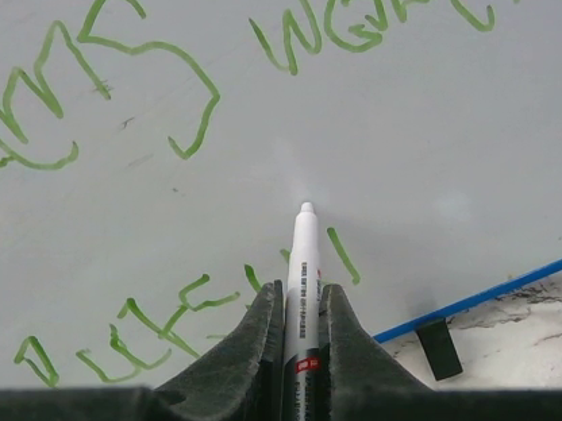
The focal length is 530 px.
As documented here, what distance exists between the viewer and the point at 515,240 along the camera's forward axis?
0.20 m

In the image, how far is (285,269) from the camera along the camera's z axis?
20.6 centimetres

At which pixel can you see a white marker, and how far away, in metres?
(303, 253), 0.160 metres

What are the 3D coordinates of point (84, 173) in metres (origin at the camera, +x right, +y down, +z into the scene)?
(-0.064, -0.012, 0.180)

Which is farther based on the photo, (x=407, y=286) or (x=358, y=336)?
(x=407, y=286)

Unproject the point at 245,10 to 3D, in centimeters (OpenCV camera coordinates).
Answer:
(-1.0, -5.7, 15.3)

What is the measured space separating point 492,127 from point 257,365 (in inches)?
4.95

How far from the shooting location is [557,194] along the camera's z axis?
0.19m

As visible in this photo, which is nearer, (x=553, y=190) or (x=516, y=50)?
(x=516, y=50)

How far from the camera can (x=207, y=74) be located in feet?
0.53

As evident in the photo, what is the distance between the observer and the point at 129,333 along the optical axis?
22.2cm

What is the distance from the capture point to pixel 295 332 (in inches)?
4.74

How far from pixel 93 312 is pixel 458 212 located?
147 mm

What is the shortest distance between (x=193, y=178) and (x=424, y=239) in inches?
3.50

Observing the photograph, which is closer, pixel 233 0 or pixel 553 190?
pixel 233 0

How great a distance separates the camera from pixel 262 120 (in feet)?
0.56

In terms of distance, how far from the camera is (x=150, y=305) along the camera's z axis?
21.3 centimetres

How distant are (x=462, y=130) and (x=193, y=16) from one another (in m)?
0.09
